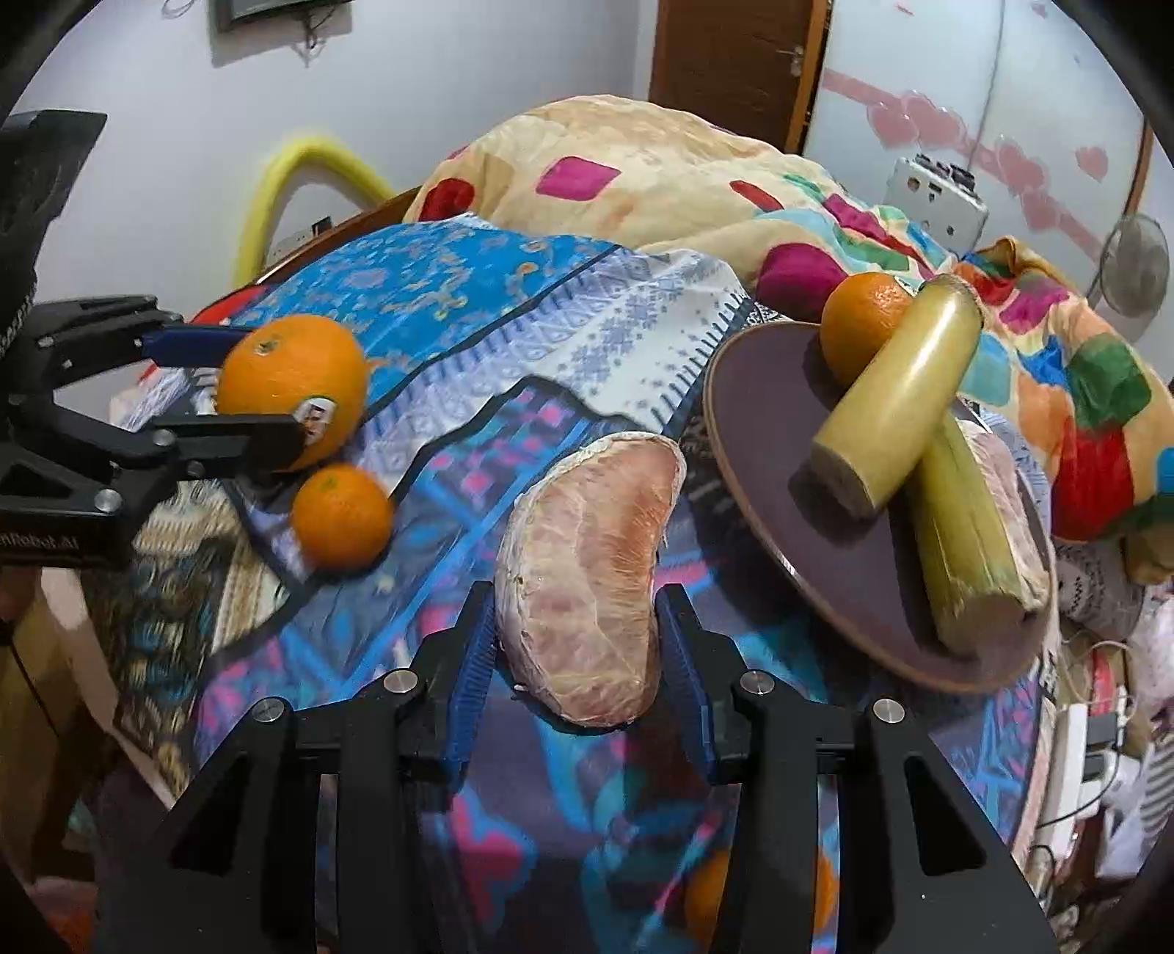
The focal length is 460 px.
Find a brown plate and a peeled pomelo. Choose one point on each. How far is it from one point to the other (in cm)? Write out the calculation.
Brown plate: pixel (772, 389), depth ~ 18.6 cm
Peeled pomelo: pixel (577, 558), depth ~ 11.5 cm
Difference in the image plane ~ 10.7 cm
Depth difference = 18.6 - 11.5 = 7.1 cm
Distance = sqrt(difference in the image plane**2 + depth difference**2) = sqrt(10.7**2 + 7.1**2) = 12.8 cm
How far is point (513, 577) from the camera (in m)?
0.110
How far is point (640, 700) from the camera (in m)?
0.104
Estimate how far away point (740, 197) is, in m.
0.436
